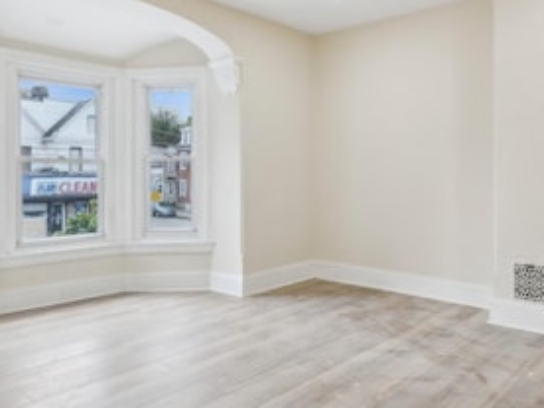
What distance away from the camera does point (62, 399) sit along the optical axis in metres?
2.62

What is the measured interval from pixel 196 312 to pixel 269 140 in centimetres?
183

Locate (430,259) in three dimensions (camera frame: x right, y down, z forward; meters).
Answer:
(1.51, 0.50, 4.64)

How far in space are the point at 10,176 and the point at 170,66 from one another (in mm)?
1823

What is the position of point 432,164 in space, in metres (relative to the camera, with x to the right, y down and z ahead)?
(1.53, -0.40, 4.57)

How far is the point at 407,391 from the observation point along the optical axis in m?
2.73

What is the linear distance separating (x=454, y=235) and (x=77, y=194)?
143 inches

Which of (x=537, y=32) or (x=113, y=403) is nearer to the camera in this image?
(x=113, y=403)

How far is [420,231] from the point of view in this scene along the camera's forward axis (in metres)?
4.69

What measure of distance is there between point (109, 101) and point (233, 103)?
51.0 inches

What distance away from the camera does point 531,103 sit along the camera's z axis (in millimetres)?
3532

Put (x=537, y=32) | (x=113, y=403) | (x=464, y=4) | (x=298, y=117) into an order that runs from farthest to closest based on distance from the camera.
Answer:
(x=298, y=117) → (x=464, y=4) → (x=537, y=32) → (x=113, y=403)

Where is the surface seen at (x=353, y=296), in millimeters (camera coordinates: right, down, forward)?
(782, 859, 4685)

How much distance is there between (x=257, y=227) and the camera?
4.78m

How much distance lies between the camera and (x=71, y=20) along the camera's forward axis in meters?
4.01

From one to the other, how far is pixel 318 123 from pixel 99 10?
101 inches

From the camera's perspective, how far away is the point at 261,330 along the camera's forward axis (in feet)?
12.1

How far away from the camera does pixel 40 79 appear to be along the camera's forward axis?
4.37 m

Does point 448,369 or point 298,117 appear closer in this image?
point 448,369

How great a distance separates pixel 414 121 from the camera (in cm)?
464

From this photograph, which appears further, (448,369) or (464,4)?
(464,4)

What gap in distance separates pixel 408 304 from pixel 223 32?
2.99 m

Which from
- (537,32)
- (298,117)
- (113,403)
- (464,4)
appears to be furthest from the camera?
(298,117)
